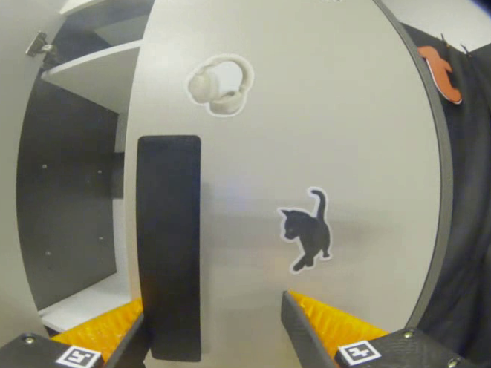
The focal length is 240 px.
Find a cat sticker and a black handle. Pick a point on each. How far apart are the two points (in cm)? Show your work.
Cat sticker: pixel (307, 231), depth ≈ 14.0 cm
Black handle: pixel (168, 245), depth ≈ 11.4 cm
Gap in the image plane ≈ 8.1 cm
Depth gap = 14.0 - 11.4 = 2.6 cm
Total distance = sqrt(gap in the image plane^2 + depth gap^2) = sqrt(8.1^2 + 2.6^2) = 8.5 cm
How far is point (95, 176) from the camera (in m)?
0.437
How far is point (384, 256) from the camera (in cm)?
13.4
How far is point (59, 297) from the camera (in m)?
0.317
